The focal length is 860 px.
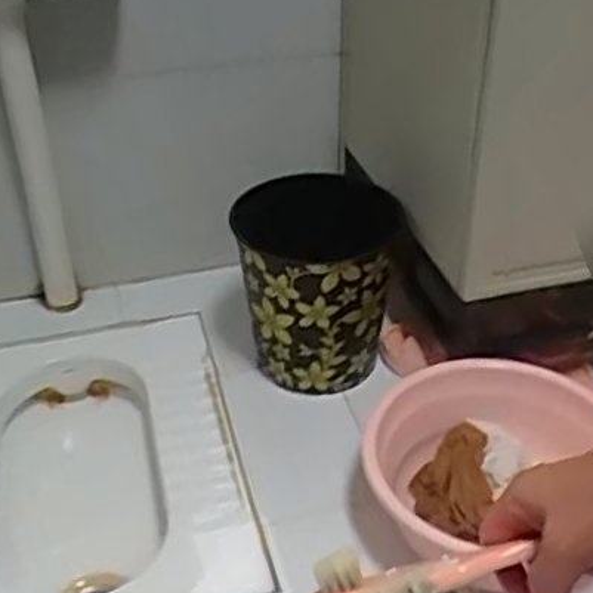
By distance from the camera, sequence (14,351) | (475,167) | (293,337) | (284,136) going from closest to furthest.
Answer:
(475,167)
(293,337)
(14,351)
(284,136)

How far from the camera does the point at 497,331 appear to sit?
1.140 m

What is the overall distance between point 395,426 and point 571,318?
29.6cm

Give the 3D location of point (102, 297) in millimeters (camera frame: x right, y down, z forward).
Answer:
(-319, 2, 1421)

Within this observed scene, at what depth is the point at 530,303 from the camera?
3.677 ft

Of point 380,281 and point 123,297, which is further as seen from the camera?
point 123,297

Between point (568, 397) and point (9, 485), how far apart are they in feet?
2.875

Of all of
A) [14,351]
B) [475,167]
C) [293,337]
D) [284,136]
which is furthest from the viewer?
[284,136]

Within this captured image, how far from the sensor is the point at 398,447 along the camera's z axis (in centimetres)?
108.9

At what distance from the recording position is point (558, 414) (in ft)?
3.854

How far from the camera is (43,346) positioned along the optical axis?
53.22 inches

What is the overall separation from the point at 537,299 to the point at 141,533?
34.76 inches

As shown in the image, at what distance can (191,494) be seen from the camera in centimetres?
112.6

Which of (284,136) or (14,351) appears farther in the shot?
(284,136)

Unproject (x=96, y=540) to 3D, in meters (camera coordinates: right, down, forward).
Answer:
(-0.355, 0.434, 1.546)

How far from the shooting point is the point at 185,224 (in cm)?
155.2

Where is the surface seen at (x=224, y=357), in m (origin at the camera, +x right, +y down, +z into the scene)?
(-0.116, 0.097, 1.377)

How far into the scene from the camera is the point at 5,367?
132.1cm

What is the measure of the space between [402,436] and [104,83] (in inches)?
27.13

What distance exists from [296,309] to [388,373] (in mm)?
243

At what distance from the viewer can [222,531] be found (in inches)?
43.62

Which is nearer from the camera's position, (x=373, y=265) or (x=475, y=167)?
(x=475, y=167)

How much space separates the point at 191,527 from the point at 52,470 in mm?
421
